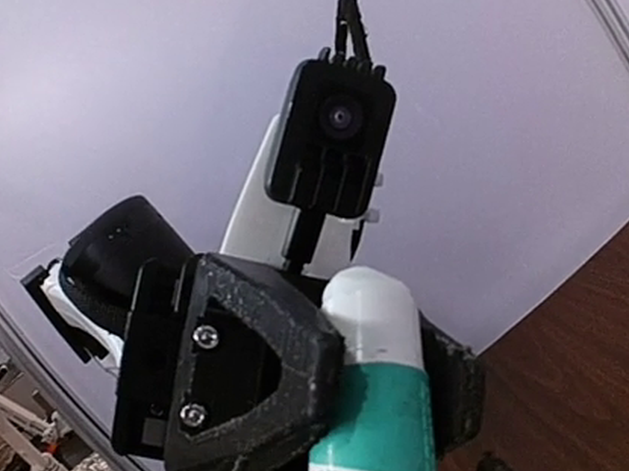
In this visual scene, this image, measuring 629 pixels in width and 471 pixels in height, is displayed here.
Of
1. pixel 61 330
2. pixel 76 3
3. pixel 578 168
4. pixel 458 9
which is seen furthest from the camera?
pixel 578 168

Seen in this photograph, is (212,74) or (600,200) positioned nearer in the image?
(212,74)

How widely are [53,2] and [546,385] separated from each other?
80.0 centimetres

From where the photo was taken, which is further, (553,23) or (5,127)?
(553,23)

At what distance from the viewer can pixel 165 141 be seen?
65.0 cm

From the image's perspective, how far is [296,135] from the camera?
0.171 m

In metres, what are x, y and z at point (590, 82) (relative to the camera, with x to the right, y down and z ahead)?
(0.430, -0.239, 0.700)

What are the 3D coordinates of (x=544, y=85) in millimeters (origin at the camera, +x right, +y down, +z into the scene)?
(343, -224, 693)

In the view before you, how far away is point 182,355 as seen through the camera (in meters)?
0.141

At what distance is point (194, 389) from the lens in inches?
5.31

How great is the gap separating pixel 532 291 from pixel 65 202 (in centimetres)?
69.0

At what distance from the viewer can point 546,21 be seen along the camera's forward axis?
679mm

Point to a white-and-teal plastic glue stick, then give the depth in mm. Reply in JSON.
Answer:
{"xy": [370, 427], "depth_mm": 90}

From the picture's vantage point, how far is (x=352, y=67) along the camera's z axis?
170 millimetres

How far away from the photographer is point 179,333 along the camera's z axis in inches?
6.37

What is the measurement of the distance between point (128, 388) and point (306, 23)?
0.594 meters

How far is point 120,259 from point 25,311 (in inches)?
22.06

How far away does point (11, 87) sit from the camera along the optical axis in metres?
0.614
